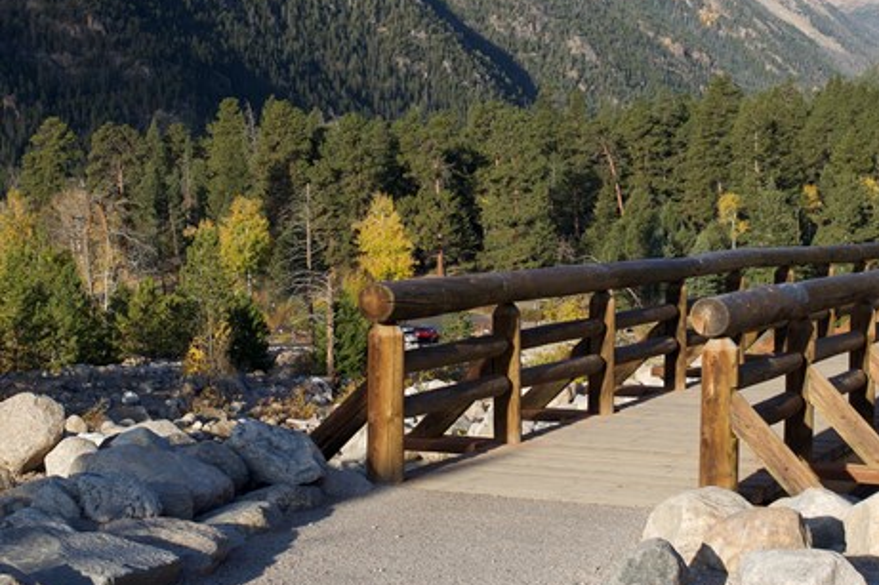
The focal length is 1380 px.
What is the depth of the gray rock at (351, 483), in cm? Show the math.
Edge pixels: (322, 484), (372, 484)
True span ~ 25.1 cm
Apparent span = 372 - 322 = 50 px
Depth = focal length * true span / apparent span = 1380 * 25.1 / 50 = 692.8 cm
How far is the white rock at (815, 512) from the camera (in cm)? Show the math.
Edge pixels: (773, 506), (854, 506)
True span ~ 36.2 cm
Apparent span = 854 - 773 = 81 px
Depth = focal length * true span / apparent span = 1380 * 36.2 / 81 = 616.7 cm
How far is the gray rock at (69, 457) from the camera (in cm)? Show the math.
Edge pixels: (46, 475), (87, 437)
True span ~ 28.5 cm
Apparent span = sqrt((87 - 46)**2 + (475 - 437)**2) = 56 px
Depth = focal length * true span / apparent span = 1380 * 28.5 / 56 = 702.3 cm
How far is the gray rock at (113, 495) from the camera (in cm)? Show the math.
Edge pixels: (65, 480), (161, 514)
True span ~ 41.4 cm
Apparent span = sqrt((161 - 65)**2 + (514 - 480)**2) = 102 px
Depth = focal length * true span / apparent span = 1380 * 41.4 / 102 = 560.1 cm
